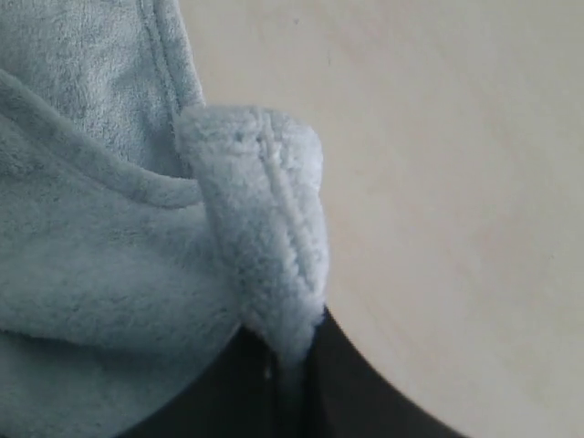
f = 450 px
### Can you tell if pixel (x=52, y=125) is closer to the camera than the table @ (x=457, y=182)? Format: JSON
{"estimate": true}

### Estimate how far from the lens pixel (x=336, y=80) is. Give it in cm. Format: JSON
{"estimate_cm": 34.8}

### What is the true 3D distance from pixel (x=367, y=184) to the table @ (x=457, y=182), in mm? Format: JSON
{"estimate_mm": 94}

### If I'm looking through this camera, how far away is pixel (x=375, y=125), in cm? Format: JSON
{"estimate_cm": 35.8}

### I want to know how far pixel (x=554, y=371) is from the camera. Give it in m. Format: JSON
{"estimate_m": 0.402}

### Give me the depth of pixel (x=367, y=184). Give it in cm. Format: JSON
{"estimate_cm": 34.4}

